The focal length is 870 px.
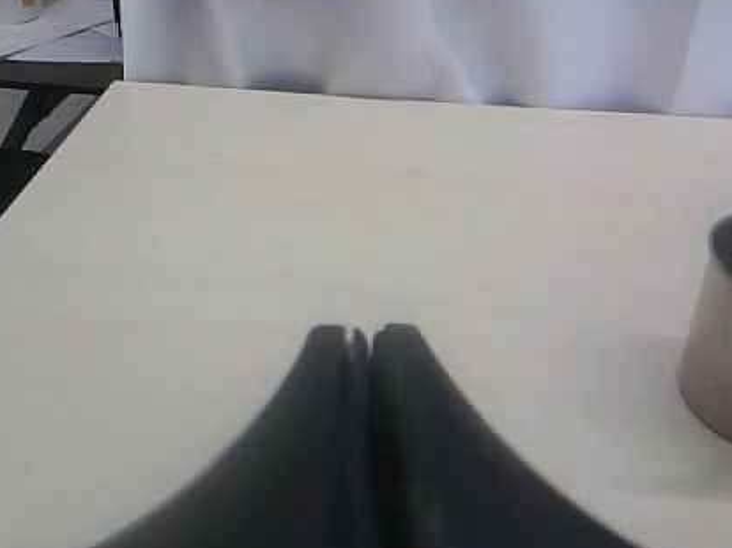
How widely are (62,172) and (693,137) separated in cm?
45.2

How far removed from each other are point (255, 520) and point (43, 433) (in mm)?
341

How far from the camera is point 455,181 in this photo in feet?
1.90

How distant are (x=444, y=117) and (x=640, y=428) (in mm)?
335

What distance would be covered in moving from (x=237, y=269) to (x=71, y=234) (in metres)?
0.11

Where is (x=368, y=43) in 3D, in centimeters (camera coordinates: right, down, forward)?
(0.2, -17.9, 66.1)

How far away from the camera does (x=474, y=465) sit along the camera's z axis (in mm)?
82

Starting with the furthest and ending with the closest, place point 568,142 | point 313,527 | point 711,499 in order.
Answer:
point 568,142 > point 711,499 > point 313,527

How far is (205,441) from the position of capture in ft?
1.25

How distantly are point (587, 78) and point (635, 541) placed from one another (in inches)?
16.43

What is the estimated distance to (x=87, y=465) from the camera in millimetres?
369

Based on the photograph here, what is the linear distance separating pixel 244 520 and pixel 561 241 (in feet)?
1.53

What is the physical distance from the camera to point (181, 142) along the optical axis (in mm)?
614

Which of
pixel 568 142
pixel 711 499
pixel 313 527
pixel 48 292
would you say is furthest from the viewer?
pixel 568 142

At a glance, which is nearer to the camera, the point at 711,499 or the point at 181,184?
the point at 711,499

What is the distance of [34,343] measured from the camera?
0.43m

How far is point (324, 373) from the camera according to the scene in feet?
0.33

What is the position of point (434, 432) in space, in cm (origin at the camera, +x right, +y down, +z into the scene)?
(0.7, 1.6, 8.9)

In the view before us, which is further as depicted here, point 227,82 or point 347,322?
point 227,82

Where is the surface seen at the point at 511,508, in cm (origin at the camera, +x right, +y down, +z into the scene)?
(1.2, 1.9, 7.5)

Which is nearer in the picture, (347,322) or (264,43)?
(347,322)

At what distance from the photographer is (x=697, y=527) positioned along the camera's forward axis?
13.78 inches

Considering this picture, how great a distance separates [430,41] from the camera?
0.66 metres
